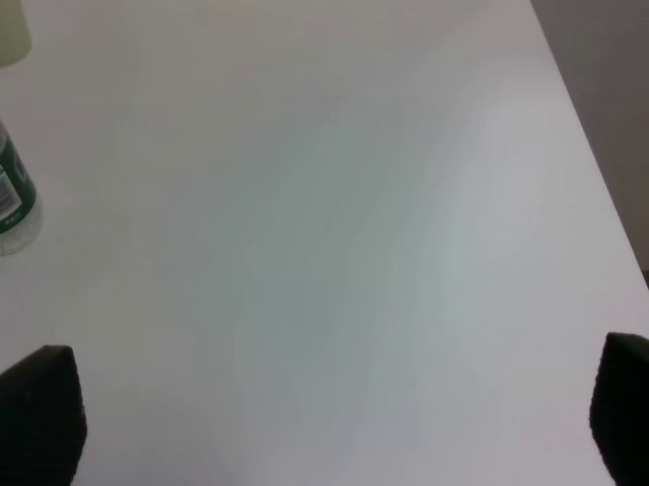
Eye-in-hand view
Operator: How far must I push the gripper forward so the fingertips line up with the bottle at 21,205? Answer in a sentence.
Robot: Along the gripper's pointing direction, the bottle at 21,205 lies ahead of the fingertips by 27.5 cm.
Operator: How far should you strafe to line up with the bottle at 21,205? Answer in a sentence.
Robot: Relative to the jaws, the side-to-side position of the bottle at 21,205 is 19.5 cm to the left.
